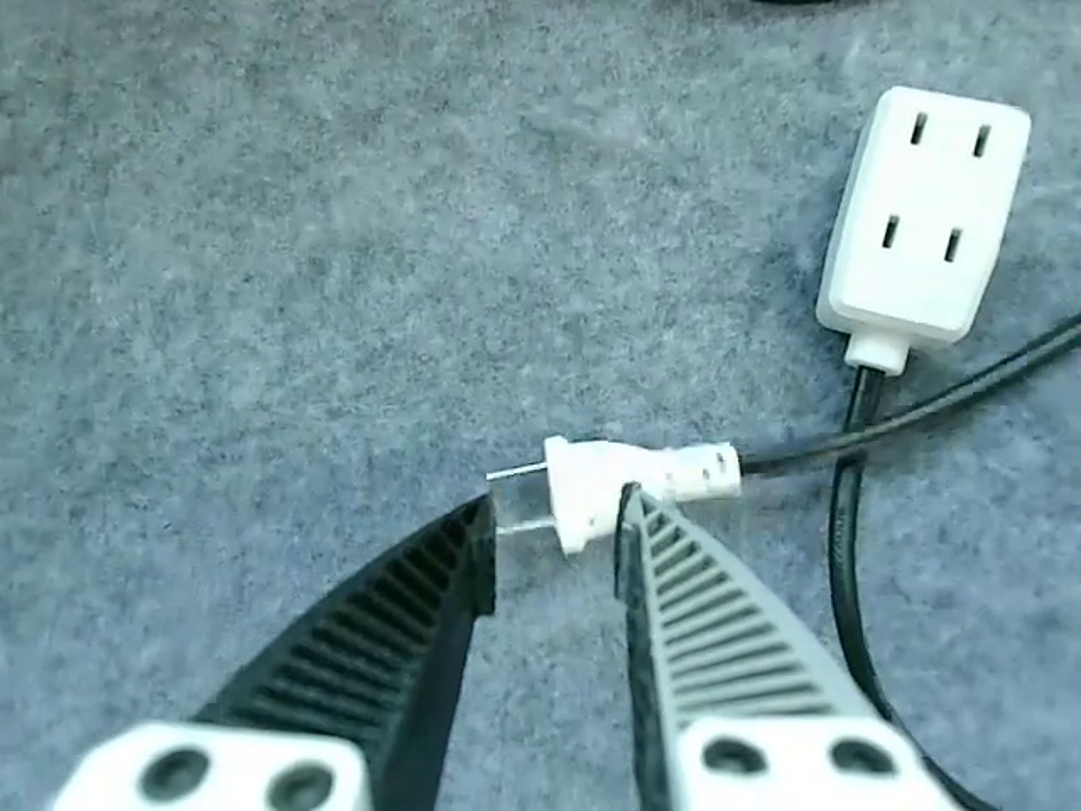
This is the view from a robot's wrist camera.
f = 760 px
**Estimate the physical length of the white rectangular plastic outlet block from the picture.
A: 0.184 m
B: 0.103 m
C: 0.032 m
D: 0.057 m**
D: 0.057 m

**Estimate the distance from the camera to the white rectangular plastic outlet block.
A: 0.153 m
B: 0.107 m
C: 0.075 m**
A: 0.153 m

